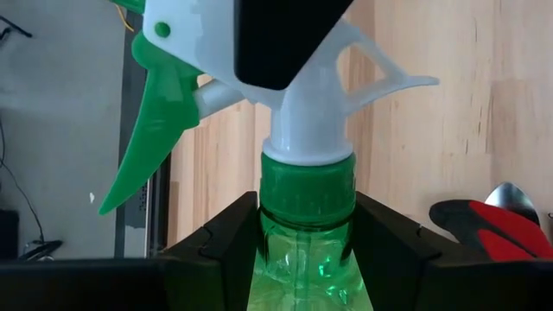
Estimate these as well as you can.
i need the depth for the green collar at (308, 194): 0.079 meters
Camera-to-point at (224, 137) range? 0.374 meters
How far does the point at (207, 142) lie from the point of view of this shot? 0.382 meters
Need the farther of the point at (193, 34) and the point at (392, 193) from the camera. The point at (392, 193)
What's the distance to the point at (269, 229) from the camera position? 0.087 meters
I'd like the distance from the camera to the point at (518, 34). 0.268 meters
